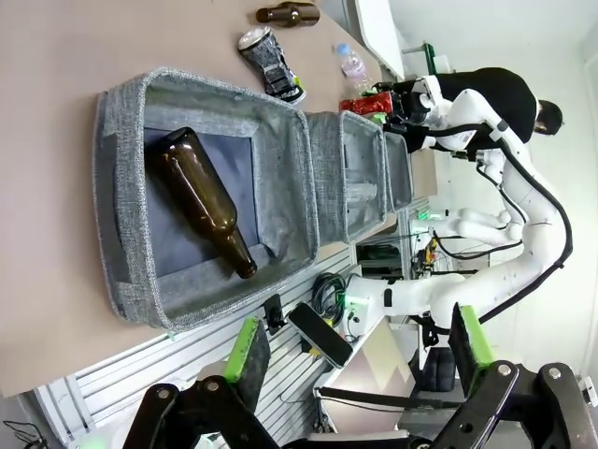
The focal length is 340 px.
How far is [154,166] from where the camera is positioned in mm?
324

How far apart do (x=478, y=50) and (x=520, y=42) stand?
44.8 cm

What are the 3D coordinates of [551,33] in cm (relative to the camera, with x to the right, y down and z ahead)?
(227.7, -177.0, 204.4)

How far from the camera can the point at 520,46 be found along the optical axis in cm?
238.1

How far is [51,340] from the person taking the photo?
23.0cm

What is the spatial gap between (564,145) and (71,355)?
145.16 inches

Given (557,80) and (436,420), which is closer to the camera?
(557,80)

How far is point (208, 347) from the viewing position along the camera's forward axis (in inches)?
22.70

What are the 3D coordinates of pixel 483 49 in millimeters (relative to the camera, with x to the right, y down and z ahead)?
(1748, -1712, 2556)

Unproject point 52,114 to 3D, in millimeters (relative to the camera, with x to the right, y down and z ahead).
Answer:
(-221, -103, 234)

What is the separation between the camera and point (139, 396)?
0.436m

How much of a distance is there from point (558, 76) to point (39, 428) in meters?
3.893

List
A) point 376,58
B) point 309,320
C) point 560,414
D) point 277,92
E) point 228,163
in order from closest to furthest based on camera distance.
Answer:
point 560,414
point 228,163
point 277,92
point 309,320
point 376,58

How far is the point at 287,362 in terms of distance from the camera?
0.790m

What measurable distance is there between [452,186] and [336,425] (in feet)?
9.597

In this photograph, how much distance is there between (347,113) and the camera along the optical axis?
517mm

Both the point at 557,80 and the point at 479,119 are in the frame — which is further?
the point at 557,80

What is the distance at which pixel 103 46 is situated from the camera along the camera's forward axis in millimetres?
269

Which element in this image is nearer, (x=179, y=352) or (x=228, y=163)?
(x=228, y=163)

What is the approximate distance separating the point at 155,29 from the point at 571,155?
11.679 feet

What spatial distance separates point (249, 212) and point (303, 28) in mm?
442

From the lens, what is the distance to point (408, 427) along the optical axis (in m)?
2.912

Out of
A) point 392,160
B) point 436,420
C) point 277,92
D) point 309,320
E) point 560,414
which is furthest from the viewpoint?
point 436,420
